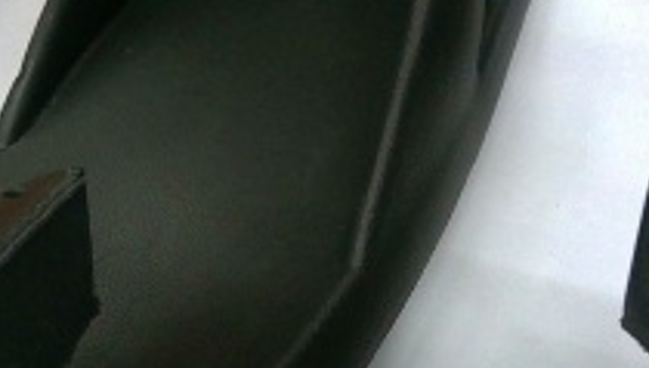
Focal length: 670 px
<question>Can you tell how far the spot at (332, 224) is from the camera?</question>
<answer>13.7 cm</answer>
<question>Along the viewing direction, how far away is the spot at (619, 44)?</question>
<answer>21.9 cm</answer>
<question>Please give distance of the spot at (548, 196) from the spot at (301, 205).</question>
<answer>6.9 cm</answer>
<question>Say which is nearer to the lens: the spot at (134, 360) or the spot at (301, 205).</question>
<answer>the spot at (134, 360)</answer>
